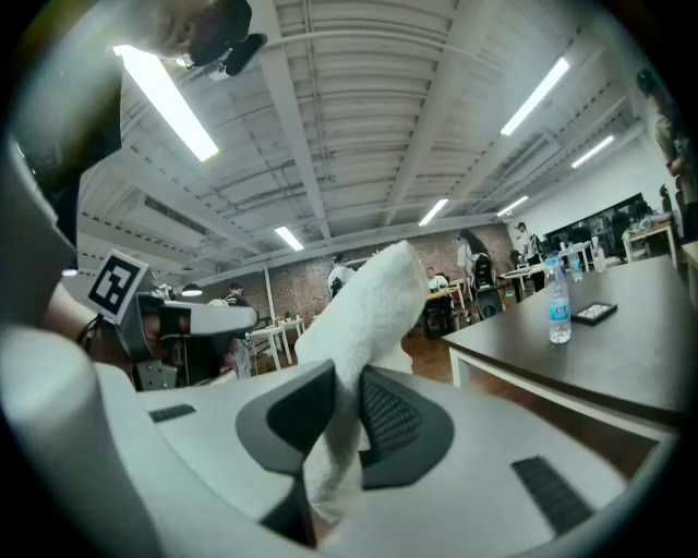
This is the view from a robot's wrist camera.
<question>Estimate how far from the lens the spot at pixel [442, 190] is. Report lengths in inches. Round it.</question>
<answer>approximately 135 inches</answer>
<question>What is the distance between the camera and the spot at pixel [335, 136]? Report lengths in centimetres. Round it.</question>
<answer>approximately 170 centimetres</answer>
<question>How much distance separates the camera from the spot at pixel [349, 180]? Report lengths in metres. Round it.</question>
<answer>approximately 2.63 metres</answer>
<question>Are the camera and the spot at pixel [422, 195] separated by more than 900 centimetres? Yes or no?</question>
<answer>no</answer>
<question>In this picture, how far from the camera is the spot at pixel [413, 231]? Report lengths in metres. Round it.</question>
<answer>approximately 4.60 metres</answer>
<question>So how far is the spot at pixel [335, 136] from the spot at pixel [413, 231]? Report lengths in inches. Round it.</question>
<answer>approximately 141 inches</answer>
